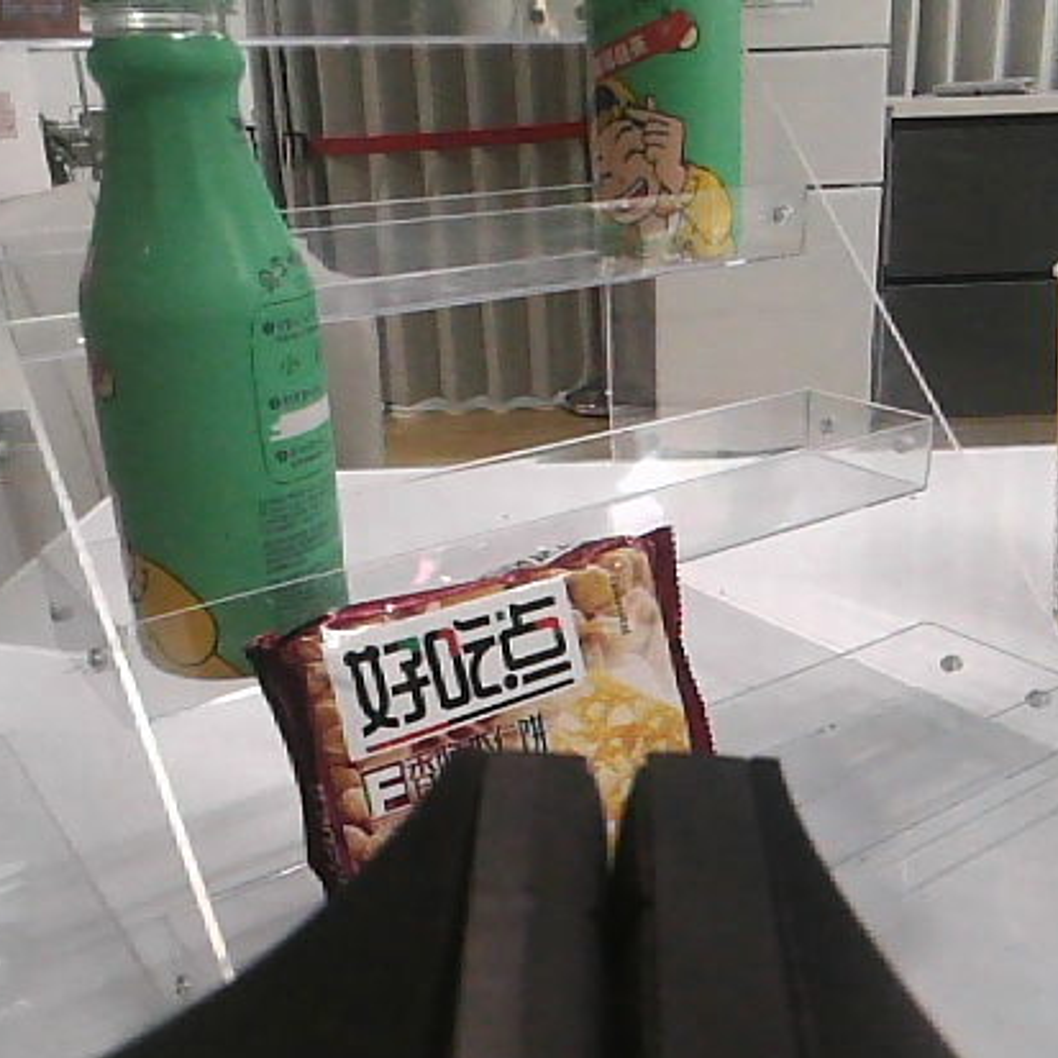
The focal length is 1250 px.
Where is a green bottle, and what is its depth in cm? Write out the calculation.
Pixel: (206, 334)
Edges: (86, 349), (317, 320)
Size in the image = sqrt((317 - 86)^2 + (349 - 320)^2) = 233 px
Real size: about 6.3 cm
Depth = focal length * real size / size in the image = 1250 * 6.3 / 233 = 33.8 cm
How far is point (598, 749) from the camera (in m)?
0.392
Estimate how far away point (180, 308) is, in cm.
34.0
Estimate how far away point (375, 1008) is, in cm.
7.6
